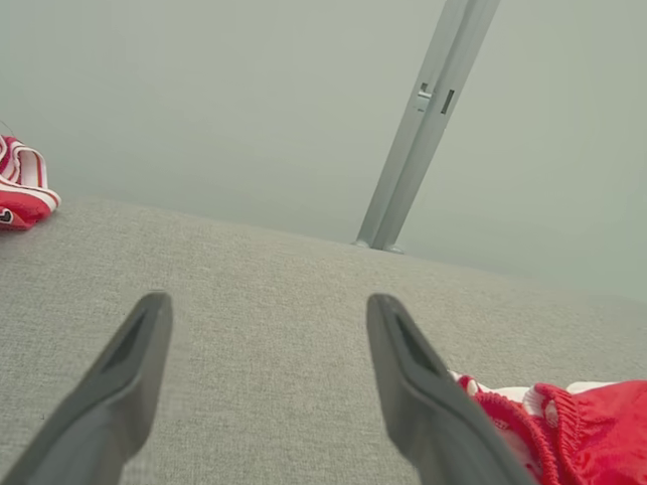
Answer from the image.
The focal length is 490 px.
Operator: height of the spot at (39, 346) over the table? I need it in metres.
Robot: Its height is 0.000 metres.
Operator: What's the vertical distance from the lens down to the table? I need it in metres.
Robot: The camera is at 0.203 metres.
